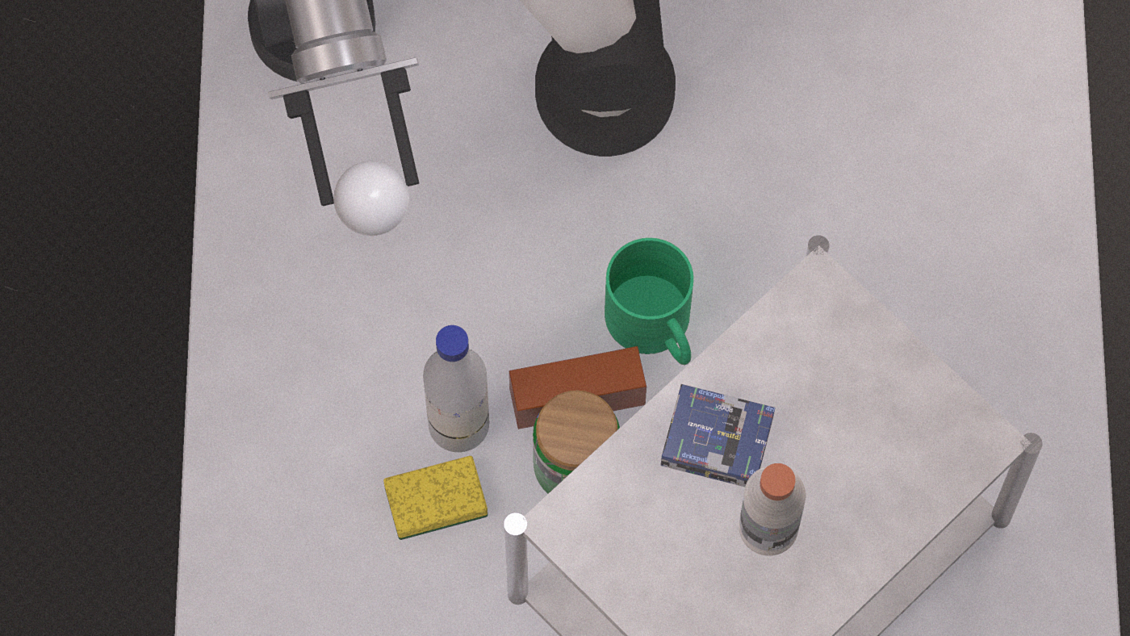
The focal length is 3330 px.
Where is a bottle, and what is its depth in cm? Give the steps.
Position in the image: (456, 392)
Endpoints: (425, 391), (487, 386)
Size in the image = √((487 − 425)² + (391 − 386)²) = 62 px
Physical size ≈ 5.8 cm
Depth = focal length × physical size ÷ size in the image = 3330 × 5.8 ÷ 62 = 311.5 cm
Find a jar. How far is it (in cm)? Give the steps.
Position in the image: (569, 434)
Endpoints: (533, 461), (601, 398)
Size in the image = √((601 − 533)² + (461 − 398)²) = 93 px
Physical size ≈ 8.7 cm
Depth = focal length × physical size ÷ size in the image = 3330 × 8.7 ÷ 93 = 311.5 cm
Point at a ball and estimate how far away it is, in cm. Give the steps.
Position in the image: (370, 198)
Endpoints: (344, 171), (397, 224)
Size in the image = √((397 − 344)² + (224 − 171)²) = 75 px
Physical size ≈ 6.6 cm
Depth = focal length × physical size ÷ size in the image = 3330 × 6.6 ÷ 75 = 293.0 cm
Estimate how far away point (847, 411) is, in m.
3.030
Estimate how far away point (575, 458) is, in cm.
313.4
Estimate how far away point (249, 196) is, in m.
3.349
